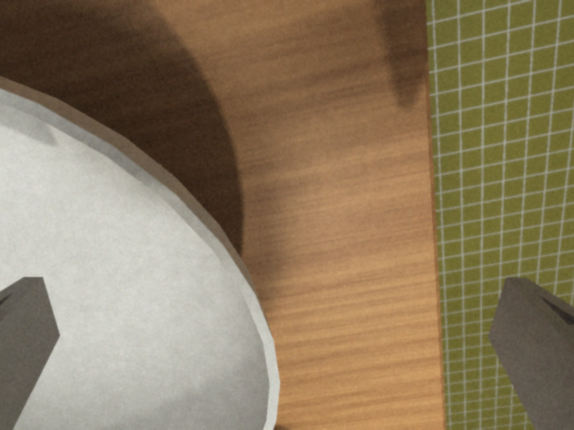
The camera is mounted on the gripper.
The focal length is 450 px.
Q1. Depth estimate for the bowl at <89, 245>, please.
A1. 0.167 m

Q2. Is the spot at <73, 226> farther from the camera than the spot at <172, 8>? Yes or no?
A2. yes

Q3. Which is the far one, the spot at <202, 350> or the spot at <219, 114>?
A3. the spot at <202, 350>

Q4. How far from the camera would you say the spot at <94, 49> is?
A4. 0.137 m

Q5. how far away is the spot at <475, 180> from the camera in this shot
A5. 0.926 m

